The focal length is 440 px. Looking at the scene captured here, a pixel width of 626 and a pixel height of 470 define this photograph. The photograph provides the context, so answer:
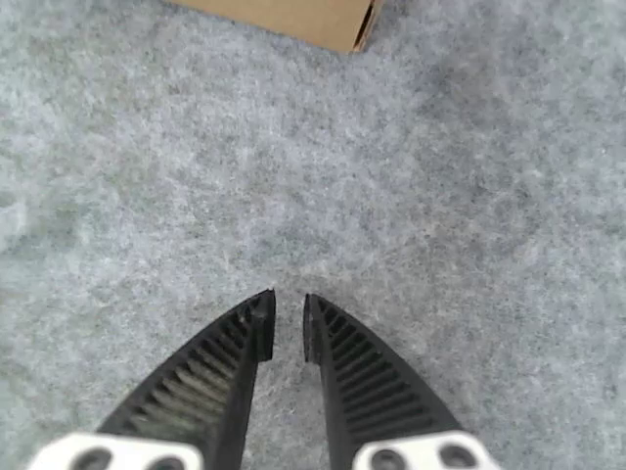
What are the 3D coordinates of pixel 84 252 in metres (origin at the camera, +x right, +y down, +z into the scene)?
(-0.072, 0.005, 0.134)

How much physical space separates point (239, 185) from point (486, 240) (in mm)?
83

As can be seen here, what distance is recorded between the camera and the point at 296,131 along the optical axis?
14.3 cm

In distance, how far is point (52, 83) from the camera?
137 mm

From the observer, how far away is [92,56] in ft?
0.458

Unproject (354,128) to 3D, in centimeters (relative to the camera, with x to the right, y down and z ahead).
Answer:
(1.1, -3.5, 14.5)

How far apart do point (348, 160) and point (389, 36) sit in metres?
0.045

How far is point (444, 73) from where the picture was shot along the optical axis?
0.149 m

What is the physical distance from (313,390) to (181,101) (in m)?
0.100

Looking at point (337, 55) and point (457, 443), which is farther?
point (337, 55)

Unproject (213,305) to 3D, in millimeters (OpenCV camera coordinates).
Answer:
(-33, 21, 136)

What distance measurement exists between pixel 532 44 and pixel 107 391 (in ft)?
0.583

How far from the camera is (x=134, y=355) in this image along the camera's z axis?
0.435ft

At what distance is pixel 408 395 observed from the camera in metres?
0.091

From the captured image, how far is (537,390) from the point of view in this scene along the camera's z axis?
5.66 inches

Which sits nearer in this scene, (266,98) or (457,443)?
(457,443)

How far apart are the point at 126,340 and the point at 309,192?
7.1 centimetres

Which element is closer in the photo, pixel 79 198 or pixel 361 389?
pixel 361 389

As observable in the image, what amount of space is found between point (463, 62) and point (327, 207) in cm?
6.8

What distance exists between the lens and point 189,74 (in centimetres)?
14.2

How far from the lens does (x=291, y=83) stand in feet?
0.475
